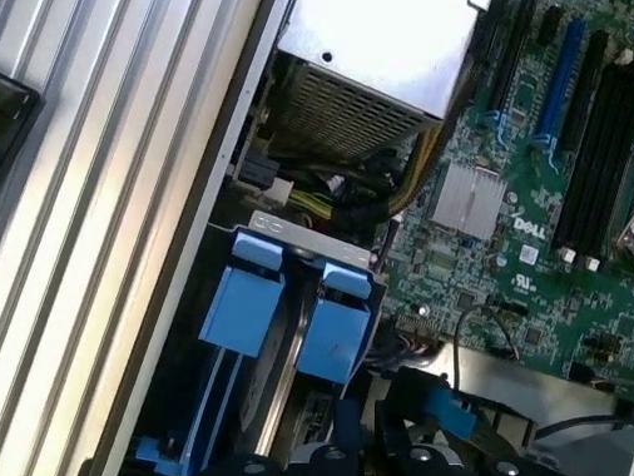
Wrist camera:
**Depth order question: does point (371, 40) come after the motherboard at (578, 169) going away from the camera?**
No

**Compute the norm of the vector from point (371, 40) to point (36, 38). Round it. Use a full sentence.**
A straight line from point (371, 40) to point (36, 38) would be 23cm long.

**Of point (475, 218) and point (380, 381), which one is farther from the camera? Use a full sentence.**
Out of point (380, 381) and point (475, 218), the one further from the camera is point (475, 218).

